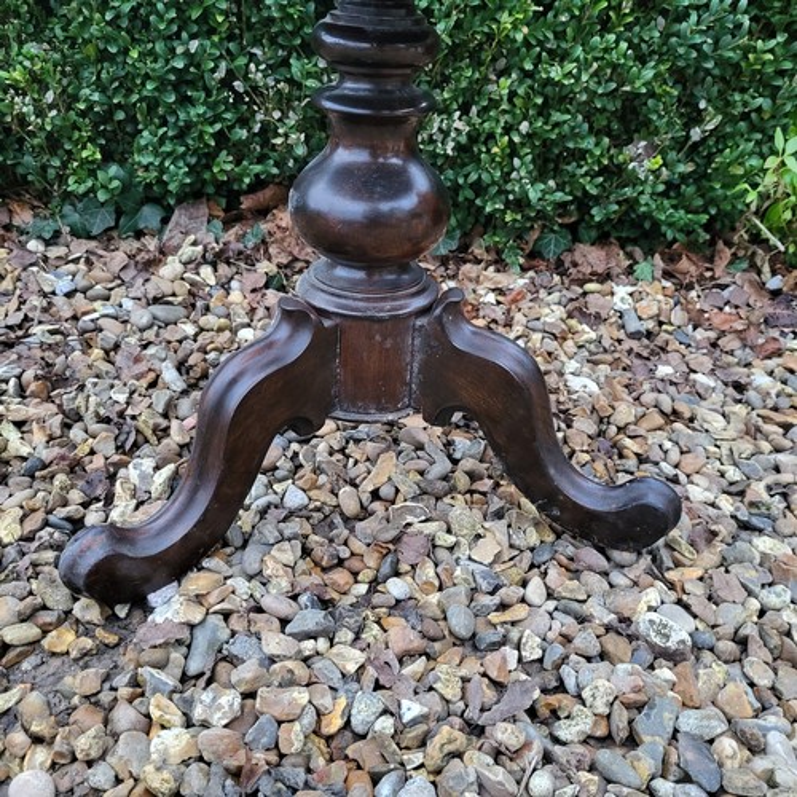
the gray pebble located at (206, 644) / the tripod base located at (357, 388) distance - 0.215 metres
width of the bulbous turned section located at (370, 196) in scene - 0.107 metres
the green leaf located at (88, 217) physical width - 0.042 metres
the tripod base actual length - 0.433 metres
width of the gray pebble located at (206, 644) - 0.021 metres
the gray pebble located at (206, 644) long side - 0.047 metres
